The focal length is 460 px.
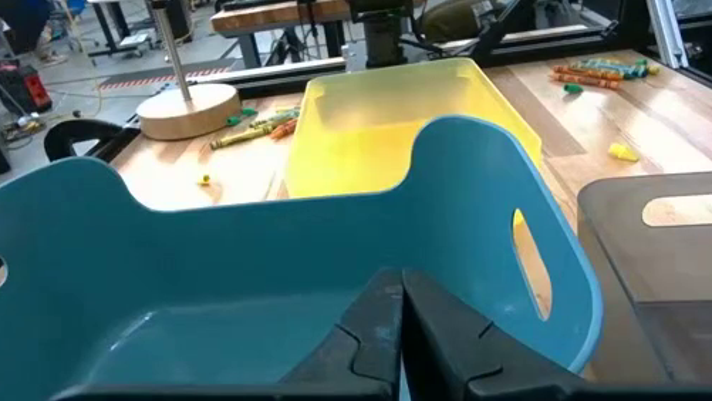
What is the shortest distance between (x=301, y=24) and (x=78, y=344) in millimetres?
1542

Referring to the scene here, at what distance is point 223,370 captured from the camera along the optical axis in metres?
0.273

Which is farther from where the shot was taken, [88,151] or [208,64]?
[208,64]

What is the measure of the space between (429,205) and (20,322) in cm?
24.3

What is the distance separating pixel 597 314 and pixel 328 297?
0.202 metres

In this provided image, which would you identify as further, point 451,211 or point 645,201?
point 645,201

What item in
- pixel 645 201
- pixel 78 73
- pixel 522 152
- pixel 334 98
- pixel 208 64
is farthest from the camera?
pixel 78 73

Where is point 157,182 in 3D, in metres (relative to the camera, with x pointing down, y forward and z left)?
(-0.020, 0.523, 0.226)

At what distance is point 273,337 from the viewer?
289mm

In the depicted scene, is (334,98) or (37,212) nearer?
(37,212)

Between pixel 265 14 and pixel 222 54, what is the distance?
215.9 centimetres

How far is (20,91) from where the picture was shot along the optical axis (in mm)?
3829

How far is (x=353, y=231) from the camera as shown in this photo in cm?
29.1

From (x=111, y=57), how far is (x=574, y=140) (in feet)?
19.653

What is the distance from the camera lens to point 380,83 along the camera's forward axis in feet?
1.730

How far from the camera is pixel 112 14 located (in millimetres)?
5545

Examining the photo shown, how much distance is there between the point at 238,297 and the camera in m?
0.319

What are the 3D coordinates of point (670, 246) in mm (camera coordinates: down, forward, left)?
(32, 313, -218)

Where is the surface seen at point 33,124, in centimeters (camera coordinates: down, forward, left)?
(-61.1, 370.2, 259.8)

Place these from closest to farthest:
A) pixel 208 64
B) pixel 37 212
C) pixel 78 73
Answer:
pixel 37 212 → pixel 208 64 → pixel 78 73

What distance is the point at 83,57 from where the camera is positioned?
5448mm

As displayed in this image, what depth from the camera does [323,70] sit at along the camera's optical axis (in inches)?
30.11

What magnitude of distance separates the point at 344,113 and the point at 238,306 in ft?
0.965
